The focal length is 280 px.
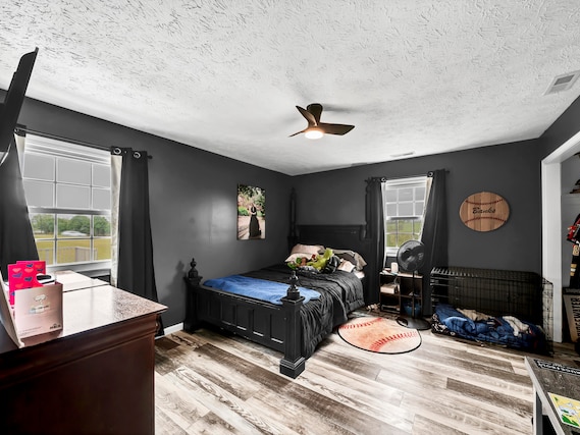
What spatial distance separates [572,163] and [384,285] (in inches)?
105

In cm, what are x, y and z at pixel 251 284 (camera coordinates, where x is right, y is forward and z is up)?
(-46, 337, -82)

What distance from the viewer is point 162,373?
2471mm

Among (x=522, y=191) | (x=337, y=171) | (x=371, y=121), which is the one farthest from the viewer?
(x=337, y=171)

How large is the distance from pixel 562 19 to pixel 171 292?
400cm

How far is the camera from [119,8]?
4.81 feet

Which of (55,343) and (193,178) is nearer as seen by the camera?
(55,343)

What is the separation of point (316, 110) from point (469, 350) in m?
2.89

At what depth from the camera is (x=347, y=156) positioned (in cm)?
405

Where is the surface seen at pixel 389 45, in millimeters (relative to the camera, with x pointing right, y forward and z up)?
(615, 1656, 1052)

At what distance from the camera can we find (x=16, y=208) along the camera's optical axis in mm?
2264

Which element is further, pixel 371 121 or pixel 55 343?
pixel 371 121

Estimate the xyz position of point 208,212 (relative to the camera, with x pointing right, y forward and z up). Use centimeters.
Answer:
(-111, 384, 7)

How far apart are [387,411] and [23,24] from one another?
3321mm

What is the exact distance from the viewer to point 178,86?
86.1 inches

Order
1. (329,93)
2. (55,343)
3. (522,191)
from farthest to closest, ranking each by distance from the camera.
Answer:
1. (522,191)
2. (329,93)
3. (55,343)

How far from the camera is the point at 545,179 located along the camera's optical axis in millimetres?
2967

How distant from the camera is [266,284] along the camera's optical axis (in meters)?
3.38

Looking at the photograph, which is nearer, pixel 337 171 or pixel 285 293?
pixel 285 293

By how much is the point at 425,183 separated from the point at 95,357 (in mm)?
4205

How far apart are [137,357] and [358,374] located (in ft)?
6.38

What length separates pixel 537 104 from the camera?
2.34 metres

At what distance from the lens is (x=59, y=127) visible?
2.60m
